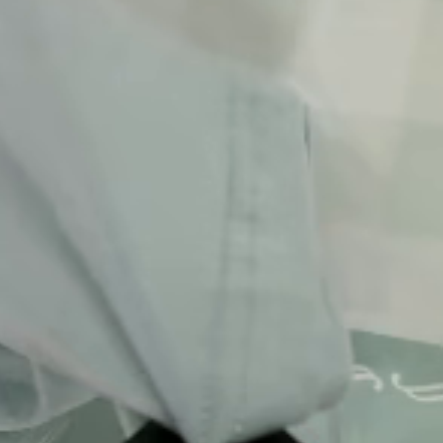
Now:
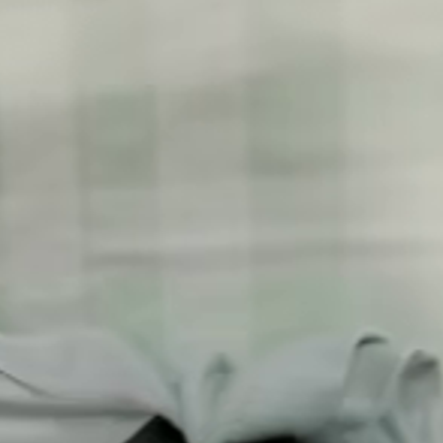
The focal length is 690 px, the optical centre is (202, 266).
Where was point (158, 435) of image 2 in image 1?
on the gripper
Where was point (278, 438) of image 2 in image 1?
on the gripper
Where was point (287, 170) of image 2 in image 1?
out of view
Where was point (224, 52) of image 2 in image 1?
out of view
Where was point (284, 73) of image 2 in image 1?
out of view
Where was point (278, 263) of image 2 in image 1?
out of view
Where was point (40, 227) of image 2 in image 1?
out of view
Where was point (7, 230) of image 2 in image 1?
out of view
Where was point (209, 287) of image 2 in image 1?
out of view
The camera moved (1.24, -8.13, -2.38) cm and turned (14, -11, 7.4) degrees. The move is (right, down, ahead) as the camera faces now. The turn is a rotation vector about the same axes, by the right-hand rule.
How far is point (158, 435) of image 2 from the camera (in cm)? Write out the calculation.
In image 1: it moves with the camera, so can't triangulate
Estimated depth ≈ 15.3 cm
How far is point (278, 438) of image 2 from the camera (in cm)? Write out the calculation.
In image 1: it moves with the camera, so can't triangulate
Estimated depth ≈ 15.3 cm
